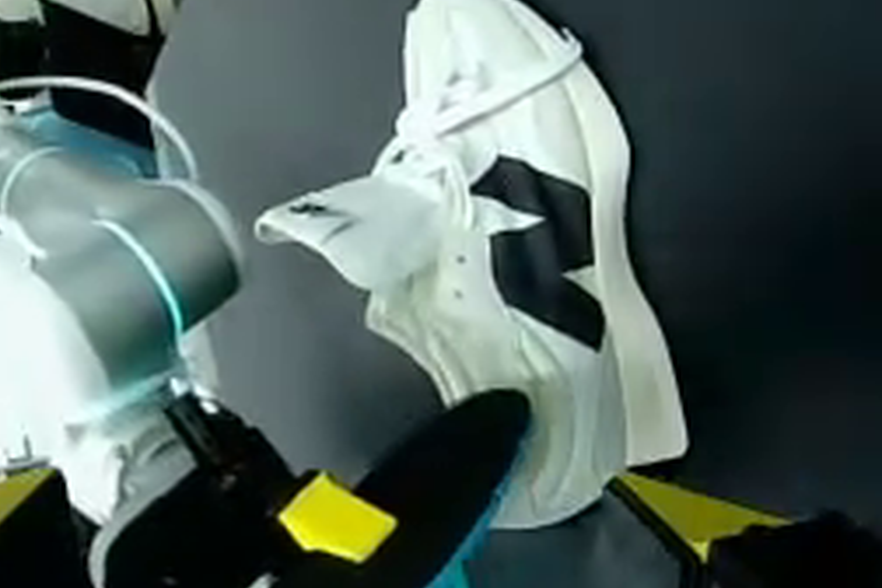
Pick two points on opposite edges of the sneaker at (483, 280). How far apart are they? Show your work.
Actual size ≈ 14.5 cm
Opposite edges: (404, 347), (629, 158)
Size in pixels = sqrt((629 - 404)^2 + (347 - 158)^2) = 294 px
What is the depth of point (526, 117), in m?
0.343
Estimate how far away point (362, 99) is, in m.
0.579
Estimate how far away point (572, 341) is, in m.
0.317
